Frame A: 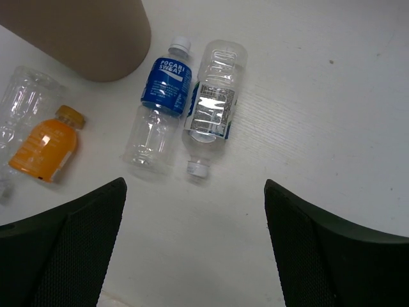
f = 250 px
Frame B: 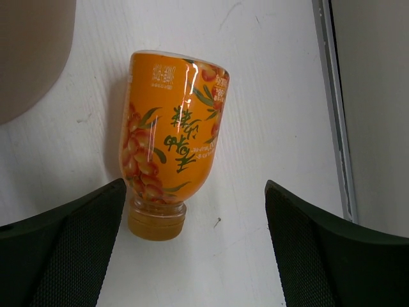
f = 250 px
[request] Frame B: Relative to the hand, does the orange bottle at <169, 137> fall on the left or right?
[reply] left
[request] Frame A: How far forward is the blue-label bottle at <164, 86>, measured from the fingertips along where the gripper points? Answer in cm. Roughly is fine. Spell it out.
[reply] twenty-two centimetres
